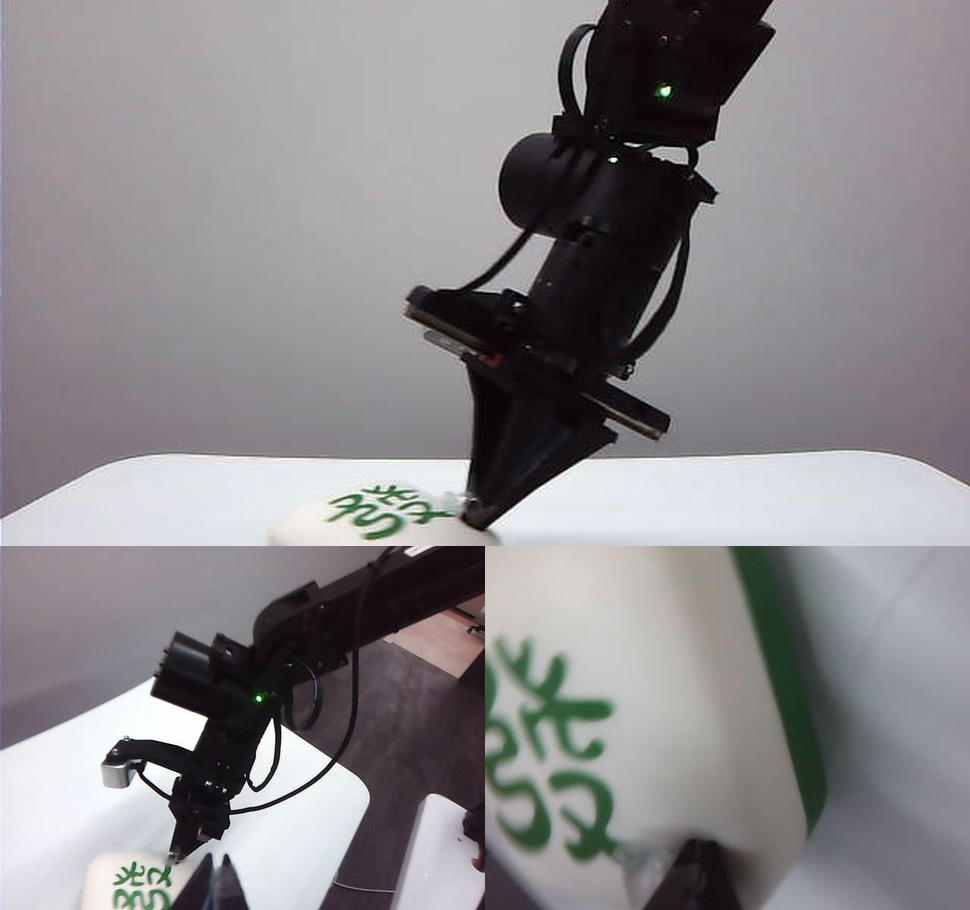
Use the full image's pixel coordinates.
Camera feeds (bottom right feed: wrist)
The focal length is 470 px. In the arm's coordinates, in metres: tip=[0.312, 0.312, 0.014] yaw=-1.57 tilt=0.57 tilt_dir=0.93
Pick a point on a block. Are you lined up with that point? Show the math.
Block: at (625, 667)
Going straight down, the gripper lands at: (806, 750)
Gap right in the picture ≈ -0.016 m
Gap up in the picture ≈ 0.036 m
Picture right, in the arm's axes = (cos(yaw), sin(yaw)) = (cos(-1.57), sin(-1.57)) = (0.001, -1.000)
Picture up, in the arm's axes = (-sin(yaw), cos(yaw)) = (1.000, 0.001)
Move = gap right × picture right + gap up × picture up = -0.016 × (0.001, -1.000) + 0.036 × (1.000, 0.001) = (0.036, 0.016) m
Goal = tip + move = (0.312, 0.312) + (0.036, 0.016) = (0.348, 0.328) m
Distance to move = √(0.036² + 0.016²) = 0.039 m
Lined up (within 0.02 m)? 0.039 ≥ 0.02, so no
